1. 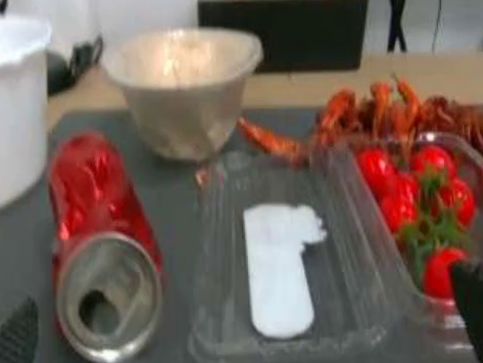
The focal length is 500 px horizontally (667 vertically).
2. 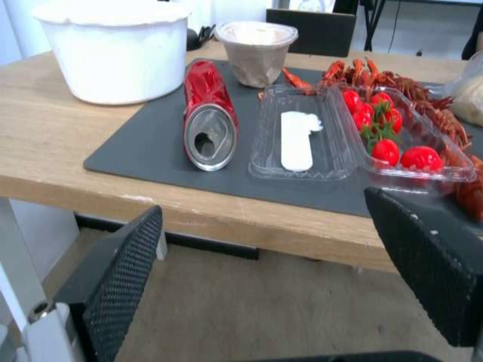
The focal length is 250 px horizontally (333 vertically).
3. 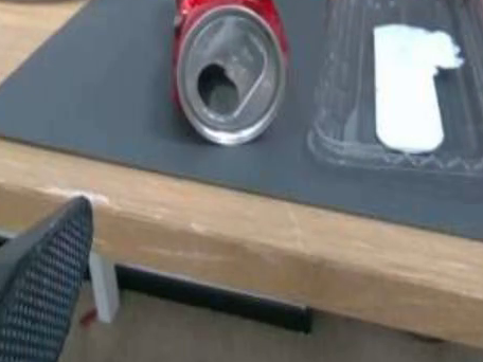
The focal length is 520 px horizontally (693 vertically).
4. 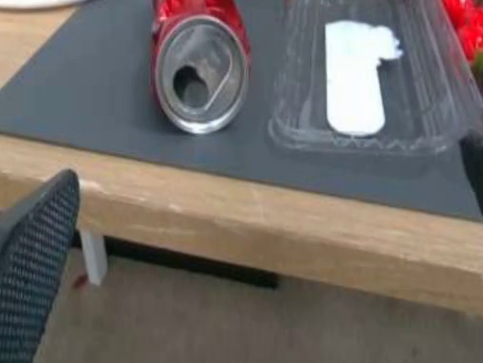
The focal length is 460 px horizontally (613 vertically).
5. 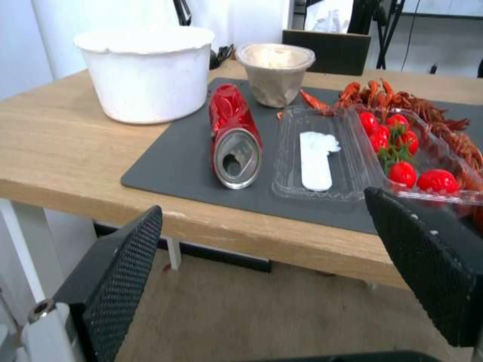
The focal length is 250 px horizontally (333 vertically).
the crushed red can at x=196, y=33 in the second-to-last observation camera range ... 9.9 in
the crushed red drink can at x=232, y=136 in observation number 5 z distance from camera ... 10.3 in
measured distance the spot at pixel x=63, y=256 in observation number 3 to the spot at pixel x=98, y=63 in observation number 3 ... 9.0 in
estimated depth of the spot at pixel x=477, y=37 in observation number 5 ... 83.4 in
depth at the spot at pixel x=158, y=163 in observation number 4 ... 10.1 in
